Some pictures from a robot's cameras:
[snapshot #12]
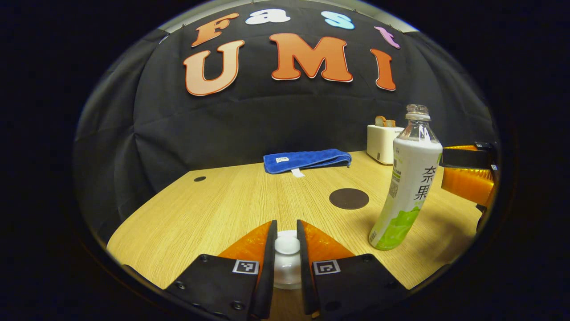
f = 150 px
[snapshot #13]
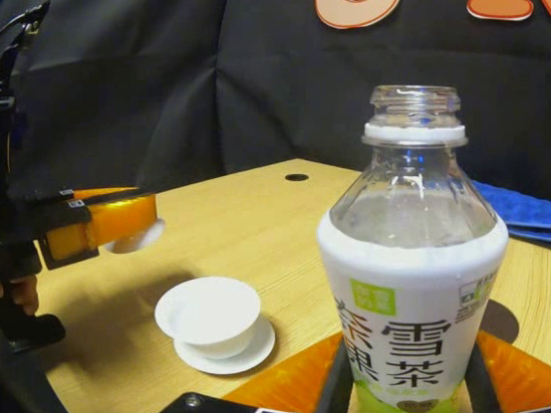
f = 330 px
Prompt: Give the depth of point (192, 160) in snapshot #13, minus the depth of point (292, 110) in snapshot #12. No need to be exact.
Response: 40 centimetres

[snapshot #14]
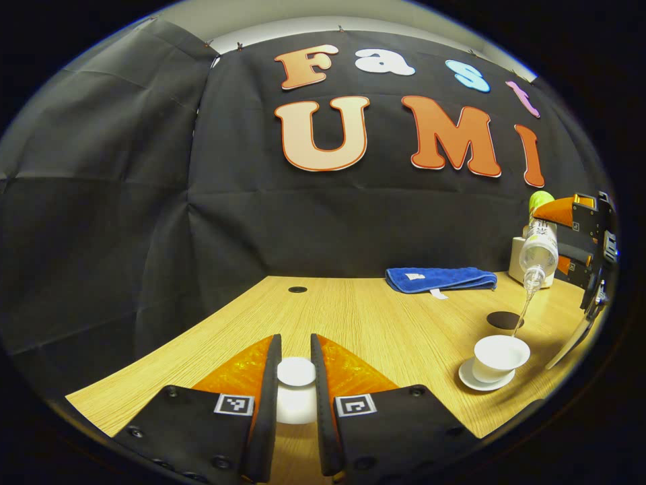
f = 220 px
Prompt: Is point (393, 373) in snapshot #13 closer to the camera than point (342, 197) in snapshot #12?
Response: yes

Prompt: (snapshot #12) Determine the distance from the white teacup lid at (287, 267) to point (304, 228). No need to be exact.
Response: 5 centimetres

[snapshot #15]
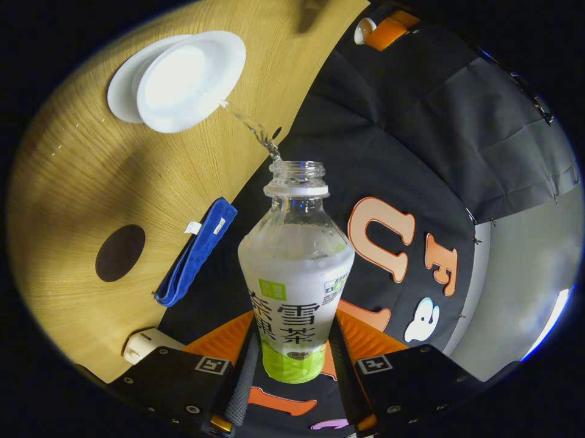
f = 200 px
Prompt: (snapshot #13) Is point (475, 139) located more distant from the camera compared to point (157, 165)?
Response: no

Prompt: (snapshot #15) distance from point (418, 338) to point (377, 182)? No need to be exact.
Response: 80 centimetres

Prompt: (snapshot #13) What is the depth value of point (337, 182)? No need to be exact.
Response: 66 centimetres

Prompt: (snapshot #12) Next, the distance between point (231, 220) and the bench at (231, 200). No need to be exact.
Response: 10 centimetres

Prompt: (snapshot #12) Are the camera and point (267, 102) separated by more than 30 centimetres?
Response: yes

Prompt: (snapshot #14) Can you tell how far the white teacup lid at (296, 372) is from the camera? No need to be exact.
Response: 10 centimetres

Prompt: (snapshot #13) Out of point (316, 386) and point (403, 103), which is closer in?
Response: point (403, 103)

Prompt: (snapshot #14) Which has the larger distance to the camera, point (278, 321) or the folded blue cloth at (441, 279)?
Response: the folded blue cloth at (441, 279)

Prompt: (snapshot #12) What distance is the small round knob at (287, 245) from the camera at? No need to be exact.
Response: 10 centimetres

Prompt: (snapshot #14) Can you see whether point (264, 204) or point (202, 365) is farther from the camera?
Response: point (264, 204)

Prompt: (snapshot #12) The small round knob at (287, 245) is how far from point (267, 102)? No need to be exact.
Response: 59 centimetres

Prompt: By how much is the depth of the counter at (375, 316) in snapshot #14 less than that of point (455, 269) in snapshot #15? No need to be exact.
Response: 29 centimetres

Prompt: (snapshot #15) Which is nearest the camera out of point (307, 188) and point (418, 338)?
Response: point (307, 188)

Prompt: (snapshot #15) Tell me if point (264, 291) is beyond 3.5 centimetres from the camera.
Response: yes

